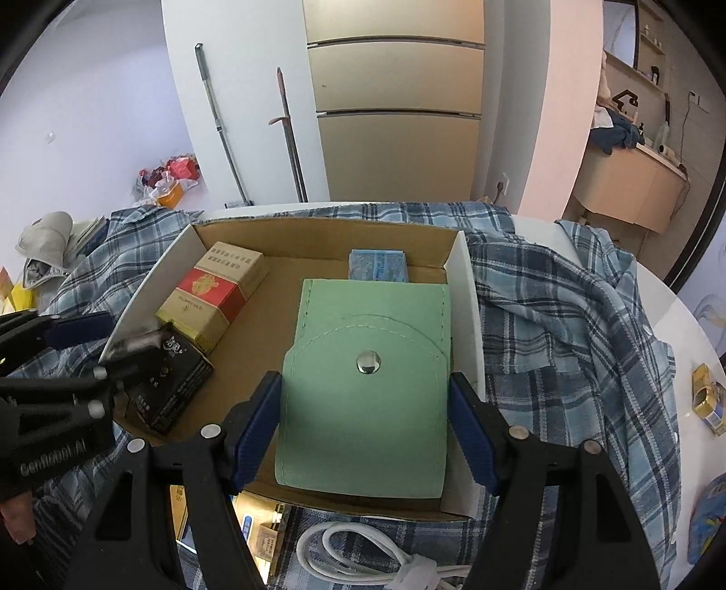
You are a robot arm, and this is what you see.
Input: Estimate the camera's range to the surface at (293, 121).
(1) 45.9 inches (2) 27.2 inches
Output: 1
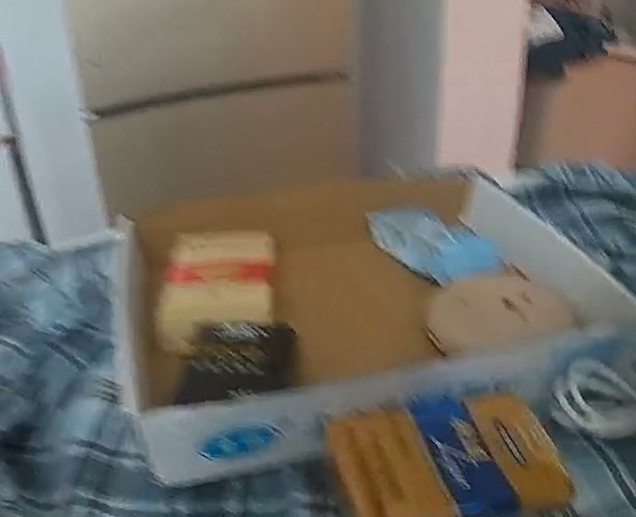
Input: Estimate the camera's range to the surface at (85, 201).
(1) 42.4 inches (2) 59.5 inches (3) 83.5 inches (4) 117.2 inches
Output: 2
